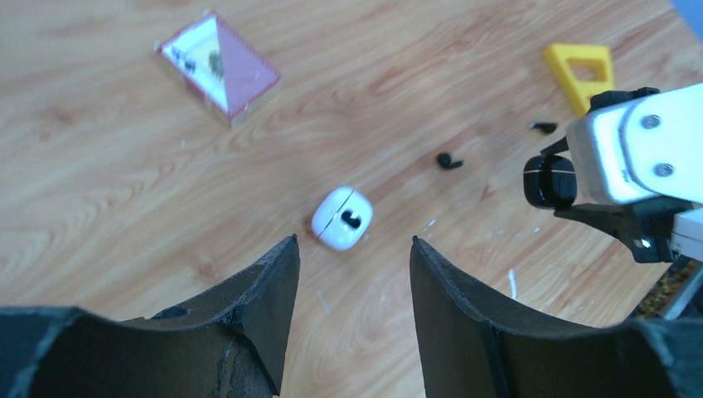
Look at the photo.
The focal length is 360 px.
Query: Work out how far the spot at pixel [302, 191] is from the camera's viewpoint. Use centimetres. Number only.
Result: 33.2
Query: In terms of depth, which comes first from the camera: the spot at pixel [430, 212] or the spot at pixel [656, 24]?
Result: spot at pixel [430, 212]
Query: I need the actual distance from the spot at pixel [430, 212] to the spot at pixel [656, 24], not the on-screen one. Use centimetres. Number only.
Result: 51.3
